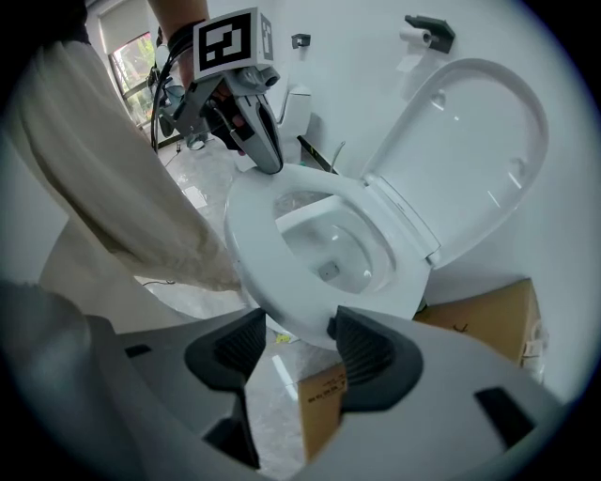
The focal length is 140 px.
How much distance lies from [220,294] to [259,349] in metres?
0.73

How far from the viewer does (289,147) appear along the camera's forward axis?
39.71 inches

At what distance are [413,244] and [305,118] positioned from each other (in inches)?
39.97

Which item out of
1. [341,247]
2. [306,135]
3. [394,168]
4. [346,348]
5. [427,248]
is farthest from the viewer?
[306,135]

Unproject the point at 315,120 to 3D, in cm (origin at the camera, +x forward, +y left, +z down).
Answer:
(99.8, -12.7, -100.5)

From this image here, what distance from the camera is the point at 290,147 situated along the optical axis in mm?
1012

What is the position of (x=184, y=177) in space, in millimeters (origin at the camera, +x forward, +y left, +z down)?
(1052, 1106, -581)

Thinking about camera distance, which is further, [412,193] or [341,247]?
[341,247]

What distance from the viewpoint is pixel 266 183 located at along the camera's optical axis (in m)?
0.15

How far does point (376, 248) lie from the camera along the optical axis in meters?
0.38

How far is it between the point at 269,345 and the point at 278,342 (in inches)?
1.81

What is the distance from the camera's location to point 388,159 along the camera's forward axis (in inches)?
14.96

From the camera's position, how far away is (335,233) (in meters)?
0.52

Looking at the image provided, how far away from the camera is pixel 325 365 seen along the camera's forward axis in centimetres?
52.1

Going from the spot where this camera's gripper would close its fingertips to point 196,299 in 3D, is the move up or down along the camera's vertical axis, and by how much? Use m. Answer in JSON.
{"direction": "down", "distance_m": 0.273}

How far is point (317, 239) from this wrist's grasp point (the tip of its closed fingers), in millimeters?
406

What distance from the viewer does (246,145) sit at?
139 mm

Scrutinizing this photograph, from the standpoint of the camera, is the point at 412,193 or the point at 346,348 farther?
the point at 412,193

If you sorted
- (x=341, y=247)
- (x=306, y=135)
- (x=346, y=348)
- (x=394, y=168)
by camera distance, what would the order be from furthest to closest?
(x=306, y=135) → (x=341, y=247) → (x=394, y=168) → (x=346, y=348)

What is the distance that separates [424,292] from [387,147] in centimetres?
76.0

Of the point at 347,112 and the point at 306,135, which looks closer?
the point at 347,112

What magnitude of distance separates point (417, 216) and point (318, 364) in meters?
0.72

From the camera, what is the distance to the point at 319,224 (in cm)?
44.0

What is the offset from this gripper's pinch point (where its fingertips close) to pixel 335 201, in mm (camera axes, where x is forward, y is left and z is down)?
(326, -116, -170)

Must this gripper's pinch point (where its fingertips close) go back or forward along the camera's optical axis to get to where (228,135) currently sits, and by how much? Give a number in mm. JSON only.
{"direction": "forward", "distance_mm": 56}

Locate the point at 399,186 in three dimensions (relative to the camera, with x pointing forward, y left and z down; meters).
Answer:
(0.380, -0.311, -0.164)

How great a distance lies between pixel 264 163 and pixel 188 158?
5.807ft
